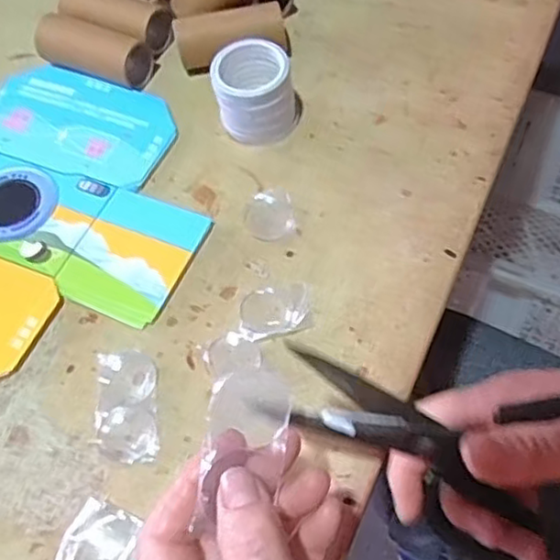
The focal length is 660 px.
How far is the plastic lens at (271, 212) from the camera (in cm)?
39.3
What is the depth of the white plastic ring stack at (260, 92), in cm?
41.2
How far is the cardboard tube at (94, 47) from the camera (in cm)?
44.0
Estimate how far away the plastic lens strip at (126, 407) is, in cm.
34.3
